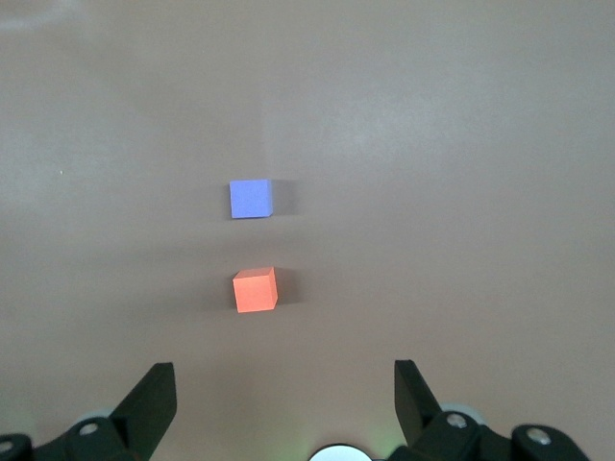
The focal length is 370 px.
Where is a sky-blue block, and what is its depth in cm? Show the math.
Location: (251, 194)
Opposite edges: (231, 199), (271, 198)
Size in the image = sqrt((271 - 231)^2 + (199 - 198)^2) = 40 px
True size: about 6.6 cm
Depth = focal length * true size / size in the image = 370 * 6.6 / 40 = 61.0 cm
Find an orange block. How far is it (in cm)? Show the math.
Location: (255, 287)
Opposite edges: (235, 292), (276, 287)
Size in the image = sqrt((276 - 235)^2 + (292 - 287)^2) = 41 px
True size: about 7.0 cm
Depth = focal length * true size / size in the image = 370 * 7.0 / 41 = 63.2 cm
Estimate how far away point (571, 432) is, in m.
0.72
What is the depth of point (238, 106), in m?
0.64
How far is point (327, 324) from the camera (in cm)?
69.7
